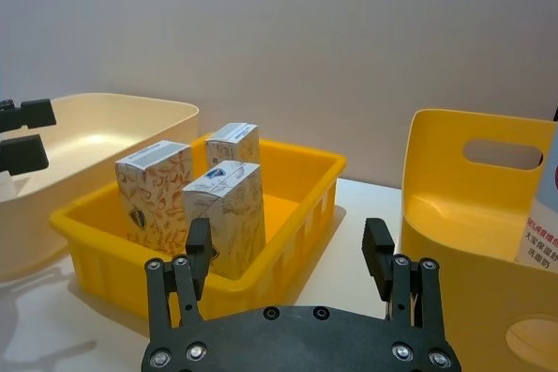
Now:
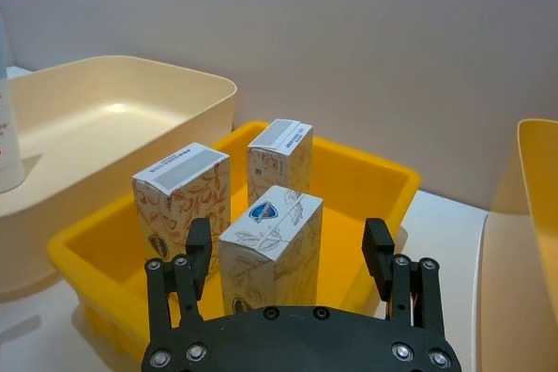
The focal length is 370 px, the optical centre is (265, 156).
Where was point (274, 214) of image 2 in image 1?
[222, 174]
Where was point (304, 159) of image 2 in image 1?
[252, 151]
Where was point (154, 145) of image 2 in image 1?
[130, 151]
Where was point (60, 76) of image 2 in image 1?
hidden
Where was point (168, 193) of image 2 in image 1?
[143, 168]
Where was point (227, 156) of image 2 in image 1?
[188, 146]
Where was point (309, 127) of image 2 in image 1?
[254, 126]
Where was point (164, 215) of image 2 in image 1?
[141, 188]
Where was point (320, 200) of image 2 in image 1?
[257, 165]
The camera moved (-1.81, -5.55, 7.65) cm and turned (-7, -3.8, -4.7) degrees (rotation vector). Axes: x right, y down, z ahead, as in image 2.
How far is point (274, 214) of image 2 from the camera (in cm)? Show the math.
Same point in image 1: (222, 174)
Lens distortion: small
Without the rotation = (222, 174) rotated by (7, 3.8, 4.7) degrees = (247, 126)
Disparity in y = 126 − 214 = -88 px
Pixels from centre = 126 − 156 = -30 px
Depth = (focal length × move down − pixels from centre × move ahead) / disparity = (370 × (-5.55) − (-30) × 7.65) / (-88) = (-2053.5 − (-229.5)) / (-88) = -1824 / (-88) = 20.7 cm
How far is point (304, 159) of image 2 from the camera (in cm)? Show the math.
Same point in image 1: (252, 151)
Lens distortion: small
Without the rotation = (252, 151) rotated by (7, 3.8, 4.7) degrees = (279, 105)
Disparity in y = 105 − 159 = -54 px
Pixels from centre = 105 − 156 = -51 px
Depth = (focal length × move down − pixels from centre × move ahead) / disparity = (370 × (-5.55) − (-51) × 7.65) / (-54) = (-2053.5 − (-390.15)) / (-54) = -1663.35 / (-54) = 30.8 cm
